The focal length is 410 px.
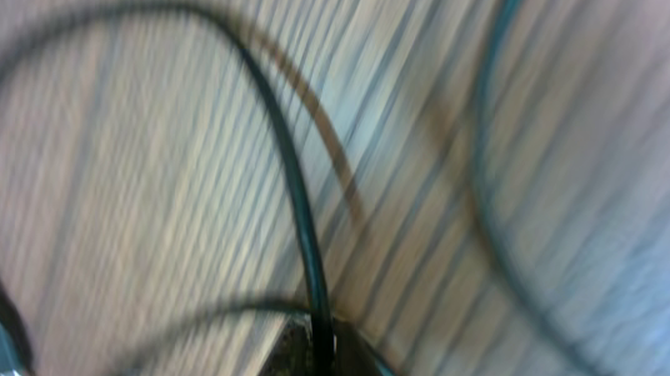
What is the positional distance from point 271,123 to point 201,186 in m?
0.033

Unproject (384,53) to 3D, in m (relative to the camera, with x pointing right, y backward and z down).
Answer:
(0.014, -0.118, -0.039)

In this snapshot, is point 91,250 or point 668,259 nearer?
point 668,259

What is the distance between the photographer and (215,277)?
140 mm

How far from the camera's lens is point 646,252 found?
0.361ft

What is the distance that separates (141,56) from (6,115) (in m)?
0.063

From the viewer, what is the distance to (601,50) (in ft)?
0.348

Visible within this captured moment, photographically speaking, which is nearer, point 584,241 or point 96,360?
point 584,241

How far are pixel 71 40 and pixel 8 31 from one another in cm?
2.8

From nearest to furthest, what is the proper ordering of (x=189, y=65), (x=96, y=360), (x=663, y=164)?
(x=663, y=164) < (x=189, y=65) < (x=96, y=360)

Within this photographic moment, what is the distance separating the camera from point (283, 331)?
0.450ft

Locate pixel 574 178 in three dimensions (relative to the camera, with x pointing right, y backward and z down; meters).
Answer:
(0.066, -0.111, -0.003)

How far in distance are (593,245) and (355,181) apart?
0.069m

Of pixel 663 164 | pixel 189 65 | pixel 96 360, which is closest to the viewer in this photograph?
pixel 663 164

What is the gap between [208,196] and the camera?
13.6 cm

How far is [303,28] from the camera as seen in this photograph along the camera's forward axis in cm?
12.2

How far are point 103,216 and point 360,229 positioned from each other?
9.5 centimetres

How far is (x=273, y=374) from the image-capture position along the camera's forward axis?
0.219 ft

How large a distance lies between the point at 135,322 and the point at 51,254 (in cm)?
4.3

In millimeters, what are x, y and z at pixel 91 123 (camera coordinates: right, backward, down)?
(-86, -142, -23)

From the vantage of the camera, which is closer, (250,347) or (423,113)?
(423,113)

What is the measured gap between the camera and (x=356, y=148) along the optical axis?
0.405 feet

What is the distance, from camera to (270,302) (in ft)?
0.448
